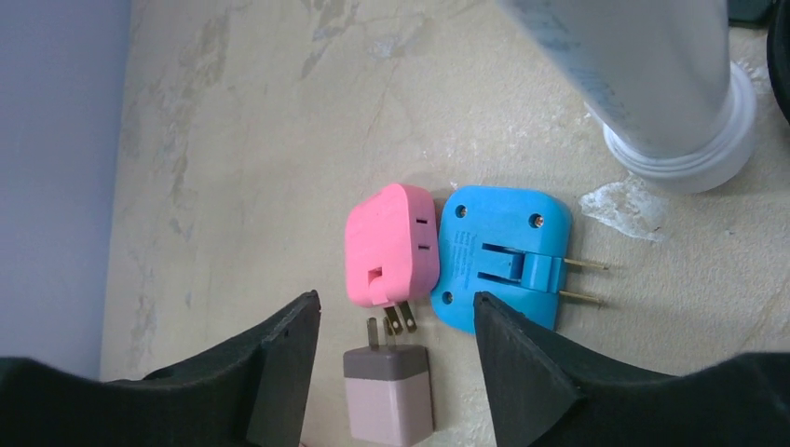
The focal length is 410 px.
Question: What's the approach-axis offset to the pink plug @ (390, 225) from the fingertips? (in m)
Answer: That'd be 0.053 m.

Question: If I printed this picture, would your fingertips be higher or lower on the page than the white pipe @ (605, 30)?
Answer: In the picture, the fingertips appear lower than the white pipe @ (605, 30).

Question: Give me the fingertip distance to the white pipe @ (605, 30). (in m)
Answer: 0.112 m in a straight line.

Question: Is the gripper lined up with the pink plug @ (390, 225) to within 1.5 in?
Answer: yes

